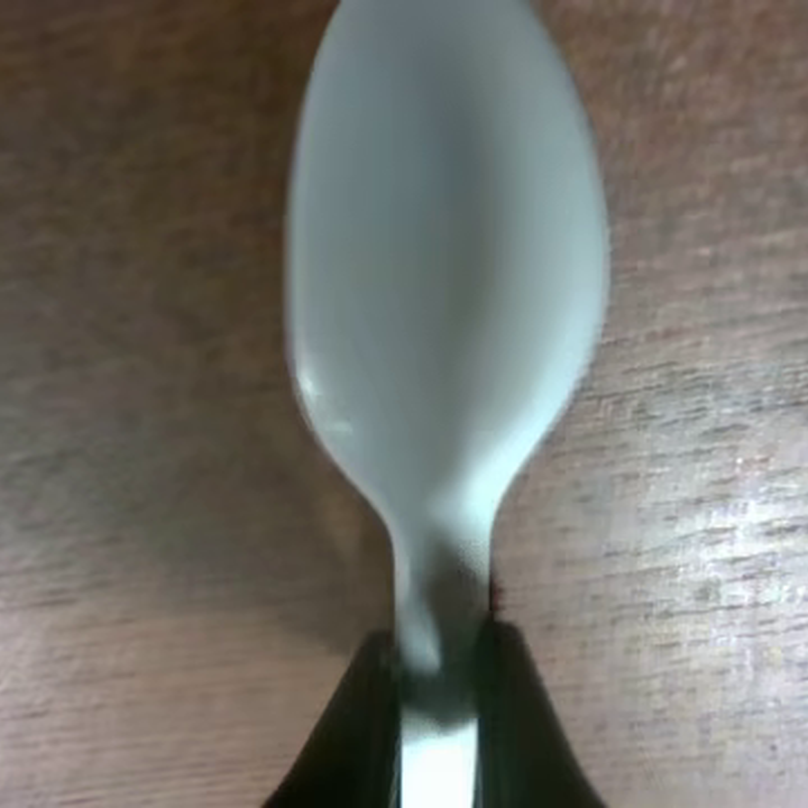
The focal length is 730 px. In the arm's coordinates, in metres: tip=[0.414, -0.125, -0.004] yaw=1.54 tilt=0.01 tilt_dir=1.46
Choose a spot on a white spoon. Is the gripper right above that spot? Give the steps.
White spoon: at (445, 205)
Spot straight below the gripper: (413, 665)
Gap right in the picture ≈ 0.003 m
Gap up in the picture ≈ 0.059 m
Picture right, in the arm's axes = (cos(yaw), sin(yaw)) = (cos(1.54), sin(1.54)) = (0.031, 1.000)
Picture up, in the arm's axes = (-sin(yaw), cos(yaw)) = (-1.000, 0.031)
Move = gap right × picture right + gap up × picture up = 0.003 × (0.031, 1.000) + 0.059 × (-1.000, 0.031) = (-0.059, 0.005) m
Goal = tip + move = (0.414, -0.125) + (-0.059, 0.005) = (0.355, -0.120) m
Distance to move = √((-0.059)² + 0.005²) = 0.059 m
Lined up (within 0.02 m)? 0.059 ≥ 0.02, so no
